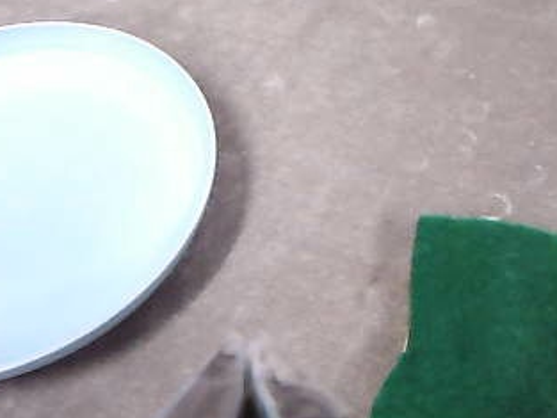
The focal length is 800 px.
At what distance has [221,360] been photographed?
0.122m

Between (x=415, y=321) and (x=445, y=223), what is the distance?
0.128 feet

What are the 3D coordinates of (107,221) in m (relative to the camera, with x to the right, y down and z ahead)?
(-0.075, 0.005, 0.350)

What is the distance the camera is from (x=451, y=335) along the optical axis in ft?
0.906

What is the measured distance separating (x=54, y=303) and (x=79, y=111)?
110 millimetres

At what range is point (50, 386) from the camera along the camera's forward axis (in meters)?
0.312

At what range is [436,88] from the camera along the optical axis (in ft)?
1.263

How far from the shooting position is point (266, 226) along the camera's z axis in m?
0.347

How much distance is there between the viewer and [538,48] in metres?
0.393

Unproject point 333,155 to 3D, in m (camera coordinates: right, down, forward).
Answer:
(0.025, -0.024, 0.367)

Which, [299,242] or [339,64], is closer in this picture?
[299,242]

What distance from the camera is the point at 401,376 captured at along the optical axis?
269mm

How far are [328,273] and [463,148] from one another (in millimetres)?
88

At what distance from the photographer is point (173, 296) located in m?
0.331

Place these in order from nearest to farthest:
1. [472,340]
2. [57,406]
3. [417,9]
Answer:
[472,340]
[57,406]
[417,9]

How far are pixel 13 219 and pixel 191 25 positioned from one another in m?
0.148

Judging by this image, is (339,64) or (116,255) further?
(339,64)

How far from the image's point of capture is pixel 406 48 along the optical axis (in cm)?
40.3

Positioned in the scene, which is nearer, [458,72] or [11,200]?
[11,200]

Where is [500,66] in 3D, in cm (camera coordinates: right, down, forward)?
(10.6, -6.8, 38.9)

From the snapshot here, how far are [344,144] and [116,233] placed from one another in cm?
11.1

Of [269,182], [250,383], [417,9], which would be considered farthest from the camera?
[417,9]

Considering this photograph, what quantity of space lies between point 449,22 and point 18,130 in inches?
8.77
